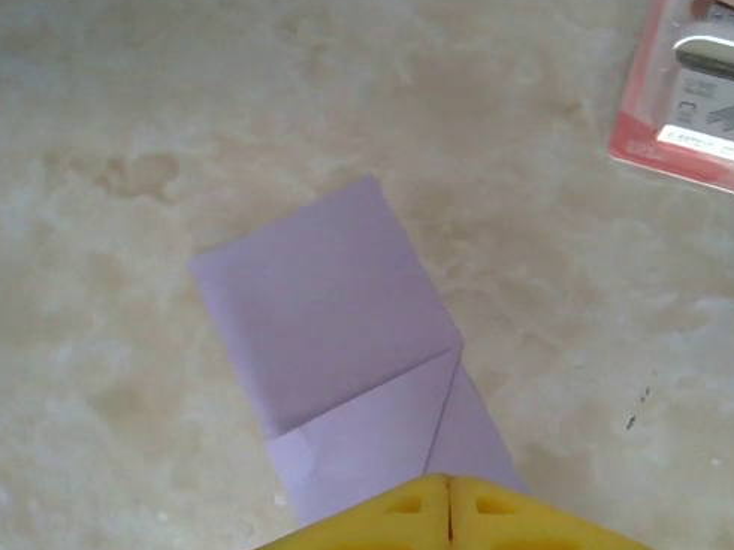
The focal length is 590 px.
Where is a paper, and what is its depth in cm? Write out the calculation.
Pixel: (341, 337)
Edges: (259, 414), (457, 330)
Span in pixels = sqrt((457 - 259)**2 + (414 - 330)**2) = 215 px
Real span ~ 10.1 cm
Depth = focal length * real span / span in pixels = 590 * 10.1 / 215 = 27.7 cm
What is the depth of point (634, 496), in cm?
25.7
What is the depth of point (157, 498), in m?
0.27
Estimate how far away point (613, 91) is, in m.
0.29
